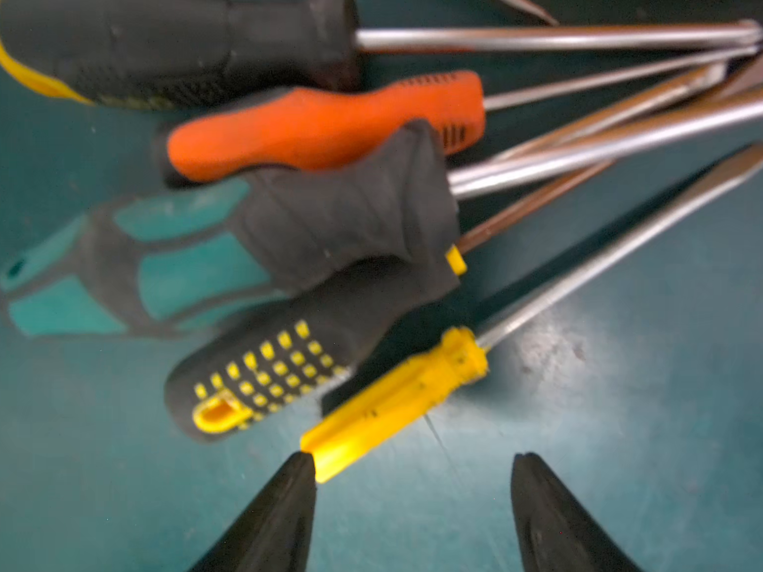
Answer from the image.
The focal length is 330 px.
In the gripper's frame, what's the up/down move from the current aim to the long screwdriver at pixel 417,385? [millimeters]
19 up

How far left or right should I steer the arm to line up with the long screwdriver at pixel 417,385? [millimeters]
5 to the right

